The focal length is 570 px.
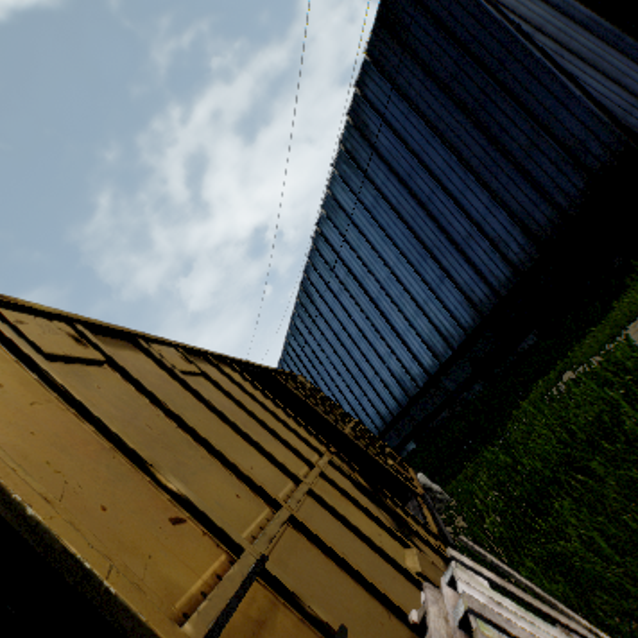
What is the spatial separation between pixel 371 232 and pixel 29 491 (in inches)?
981

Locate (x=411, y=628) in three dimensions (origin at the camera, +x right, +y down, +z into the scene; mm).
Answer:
(450, 1527, 2785)

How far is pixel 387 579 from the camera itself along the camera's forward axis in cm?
331

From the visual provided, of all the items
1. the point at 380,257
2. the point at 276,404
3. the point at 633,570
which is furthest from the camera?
the point at 380,257

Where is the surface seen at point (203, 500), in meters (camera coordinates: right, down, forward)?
(-0.49, 0.76, 2.35)

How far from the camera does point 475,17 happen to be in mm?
16609

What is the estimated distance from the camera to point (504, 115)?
1721cm

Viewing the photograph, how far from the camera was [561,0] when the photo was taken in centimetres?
1748

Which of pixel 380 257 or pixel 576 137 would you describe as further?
pixel 380 257

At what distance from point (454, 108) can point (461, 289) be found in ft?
22.0

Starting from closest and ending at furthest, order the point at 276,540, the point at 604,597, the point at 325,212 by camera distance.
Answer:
the point at 276,540
the point at 604,597
the point at 325,212

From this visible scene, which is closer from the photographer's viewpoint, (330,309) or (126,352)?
(126,352)

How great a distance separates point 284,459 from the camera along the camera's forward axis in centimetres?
420

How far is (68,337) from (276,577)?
64.3 inches

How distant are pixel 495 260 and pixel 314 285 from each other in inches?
577

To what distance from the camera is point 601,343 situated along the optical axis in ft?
37.1

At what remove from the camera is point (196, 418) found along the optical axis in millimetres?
3451

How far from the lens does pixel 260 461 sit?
12.0ft

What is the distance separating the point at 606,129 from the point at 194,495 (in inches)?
619

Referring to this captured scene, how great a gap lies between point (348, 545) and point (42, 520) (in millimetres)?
2352

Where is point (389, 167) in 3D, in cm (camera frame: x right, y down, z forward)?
(270, -582, 2263)

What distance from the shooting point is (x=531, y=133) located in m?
16.7

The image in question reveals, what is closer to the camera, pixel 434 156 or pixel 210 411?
pixel 210 411
